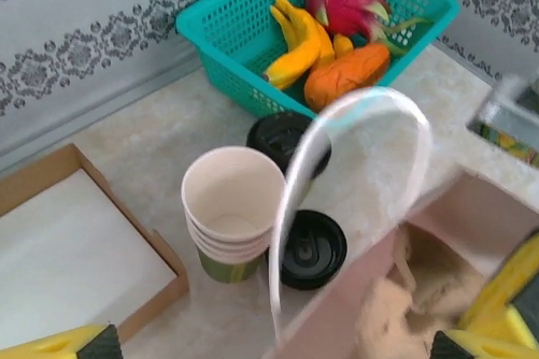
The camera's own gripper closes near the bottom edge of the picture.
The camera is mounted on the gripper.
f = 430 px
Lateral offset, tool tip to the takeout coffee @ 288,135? 1.3 centimetres right
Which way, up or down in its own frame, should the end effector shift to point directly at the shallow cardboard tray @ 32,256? down
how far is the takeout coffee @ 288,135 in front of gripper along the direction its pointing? 34.7 centimetres
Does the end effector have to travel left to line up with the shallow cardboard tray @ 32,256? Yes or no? yes
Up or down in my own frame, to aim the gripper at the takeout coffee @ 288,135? down
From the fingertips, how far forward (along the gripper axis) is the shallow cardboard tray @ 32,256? 30.6 centimetres
